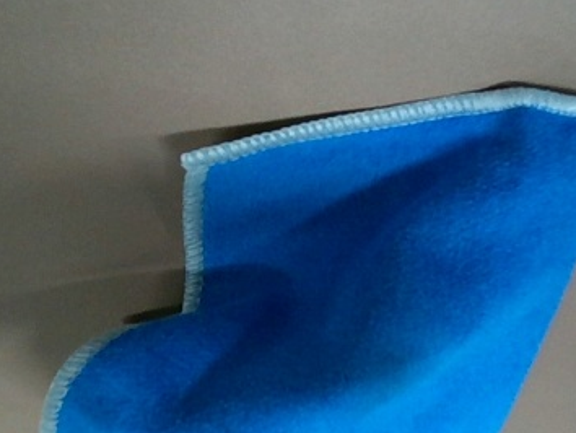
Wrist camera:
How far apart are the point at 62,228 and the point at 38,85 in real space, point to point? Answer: 4.5 cm
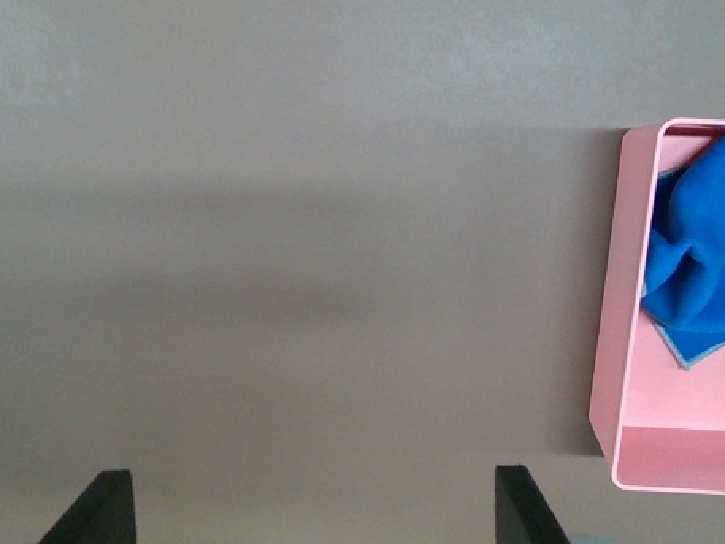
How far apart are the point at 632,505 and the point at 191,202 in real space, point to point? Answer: 56.3 cm
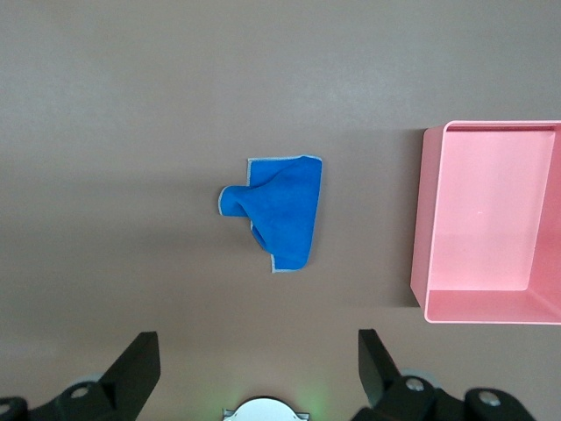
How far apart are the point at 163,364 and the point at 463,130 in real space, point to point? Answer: 74.0 cm
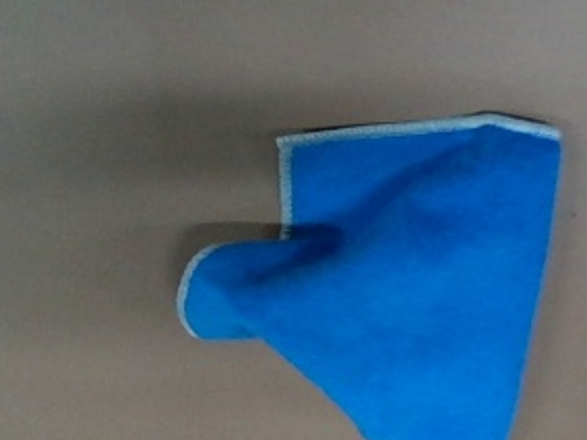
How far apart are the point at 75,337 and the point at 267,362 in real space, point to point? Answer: 10.4 cm
